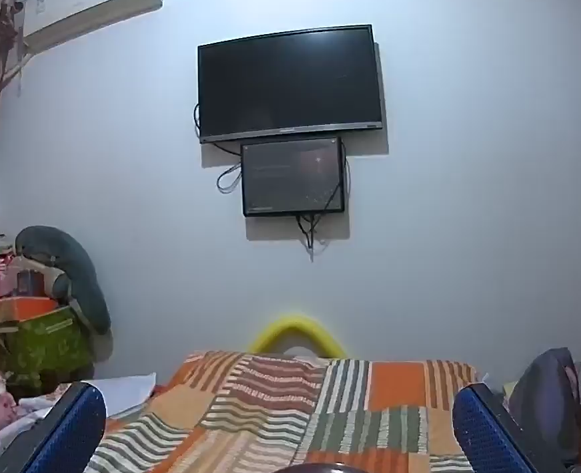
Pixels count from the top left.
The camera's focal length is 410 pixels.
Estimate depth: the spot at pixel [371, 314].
5.2 feet or so.
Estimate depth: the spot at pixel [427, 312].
5.0 feet or so.
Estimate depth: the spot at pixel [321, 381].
2.8 feet or so.
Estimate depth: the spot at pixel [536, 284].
4.8 feet or so.
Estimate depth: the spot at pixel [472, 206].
4.9 feet or so.
